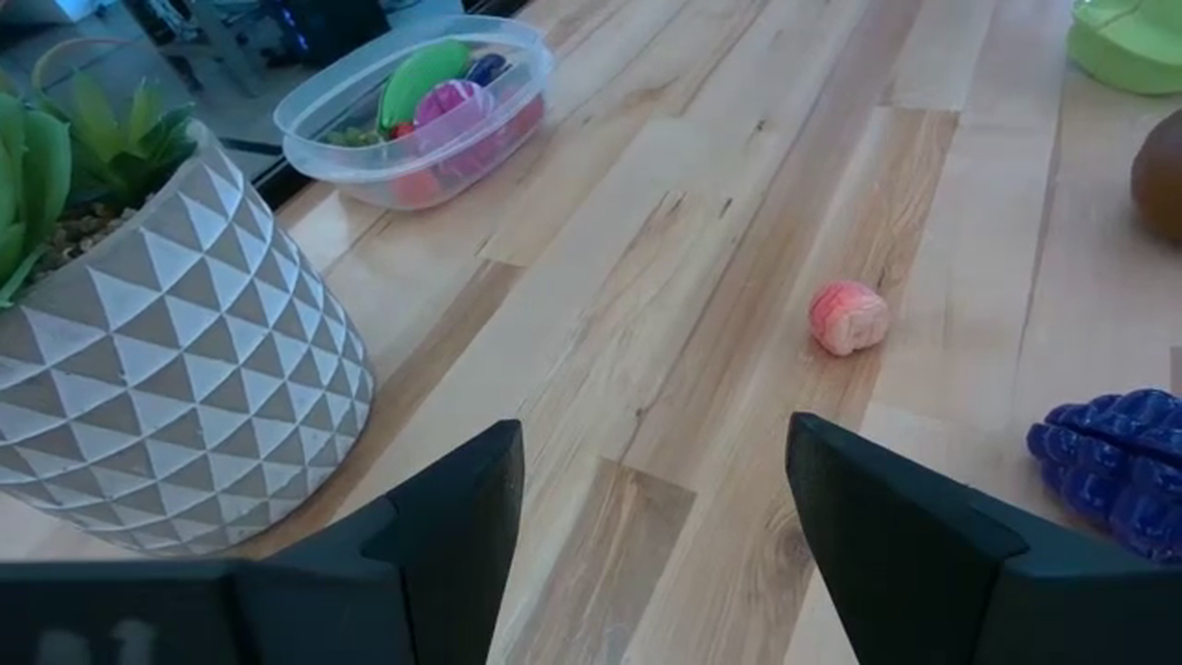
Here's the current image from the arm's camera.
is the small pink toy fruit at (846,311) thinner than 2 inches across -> yes
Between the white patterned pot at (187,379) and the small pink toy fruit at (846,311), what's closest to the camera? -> the white patterned pot
